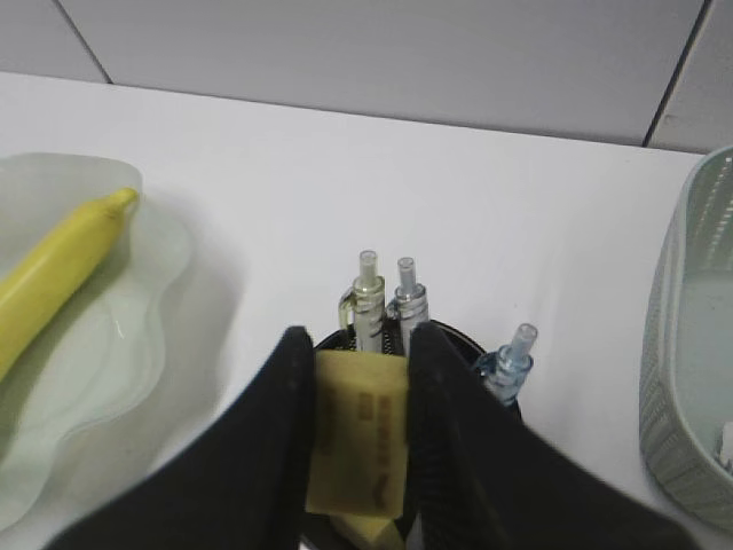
Could you work out the distance between the yellow eraser @ [361, 435] and the point at [283, 283]? Use a full sentence.
Answer: The vector from the yellow eraser @ [361, 435] to the point at [283, 283] has a length of 20.9cm.
Next: the point at [69, 511] or the point at [297, 468], which is closer to the camera? Use a full sentence.
Answer: Between the point at [297, 468] and the point at [69, 511], the nearer to the camera turns out to be the point at [297, 468].
Looking at this photo, would you say the yellow eraser @ [361, 435] is nearer to the camera than the point at [283, 283]? Answer yes or no.
Answer: yes
What distance is there between the point at [517, 249] and the point at [353, 120]? Use a full sentence.
Answer: From the point at [517, 249] to the point at [353, 120] it is 14.2cm.
Quick one: depth of the point at [246, 288]? Use a full sentence.
Answer: From the lens, the point at [246, 288] is about 30.9cm away.
What's the length of the vector from the point at [246, 288] to the point at [69, 511]? Use a full sentence.
Answer: The Euclidean distance from the point at [246, 288] to the point at [69, 511] measures 13.1cm.
